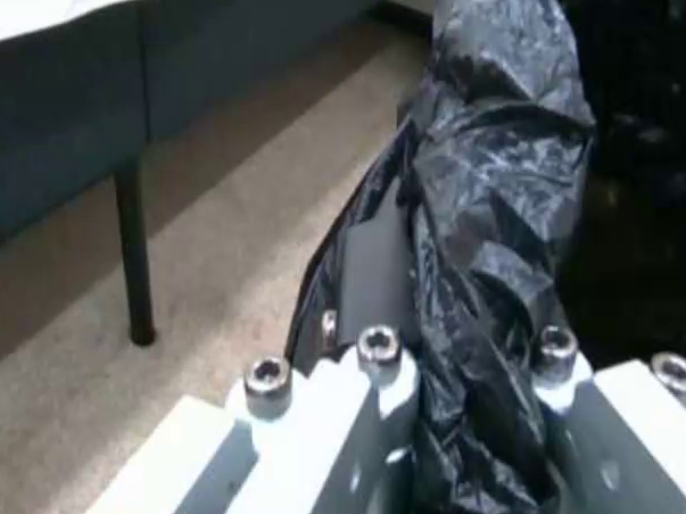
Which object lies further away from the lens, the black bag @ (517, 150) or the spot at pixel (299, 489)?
black bag @ (517, 150)
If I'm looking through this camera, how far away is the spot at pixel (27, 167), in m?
0.423
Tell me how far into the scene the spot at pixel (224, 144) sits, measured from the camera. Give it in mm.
956
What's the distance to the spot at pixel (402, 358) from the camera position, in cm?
9.6
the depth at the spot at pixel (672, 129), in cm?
18.7
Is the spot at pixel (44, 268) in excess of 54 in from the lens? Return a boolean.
false
